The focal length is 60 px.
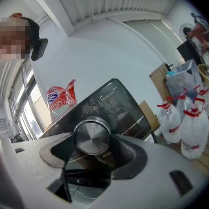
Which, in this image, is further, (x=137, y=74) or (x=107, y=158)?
(x=137, y=74)

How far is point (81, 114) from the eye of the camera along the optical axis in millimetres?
103

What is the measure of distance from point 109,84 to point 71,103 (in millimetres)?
173

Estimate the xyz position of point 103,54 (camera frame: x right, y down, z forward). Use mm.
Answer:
(18, -797, 820)

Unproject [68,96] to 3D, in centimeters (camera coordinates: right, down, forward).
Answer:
(-14.4, -3.4, 21.8)

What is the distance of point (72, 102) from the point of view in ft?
0.734

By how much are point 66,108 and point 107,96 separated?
16.5cm

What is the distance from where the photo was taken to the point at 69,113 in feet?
0.330

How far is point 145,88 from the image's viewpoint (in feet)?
2.853

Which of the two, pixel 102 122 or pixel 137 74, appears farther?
pixel 137 74

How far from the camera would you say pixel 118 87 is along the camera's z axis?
0.401ft

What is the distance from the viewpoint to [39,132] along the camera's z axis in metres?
1.152

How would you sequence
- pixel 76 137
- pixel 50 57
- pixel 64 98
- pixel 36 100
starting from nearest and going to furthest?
pixel 76 137 → pixel 64 98 → pixel 50 57 → pixel 36 100

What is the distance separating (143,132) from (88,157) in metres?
0.128

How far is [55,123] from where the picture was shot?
0.097 meters

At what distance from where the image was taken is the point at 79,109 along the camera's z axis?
10.3 centimetres

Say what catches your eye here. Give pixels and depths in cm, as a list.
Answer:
- washing machine [122, 104]: 12.2 cm
- silver dial [91, 136]: 8.8 cm

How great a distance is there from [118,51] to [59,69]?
104.5 centimetres
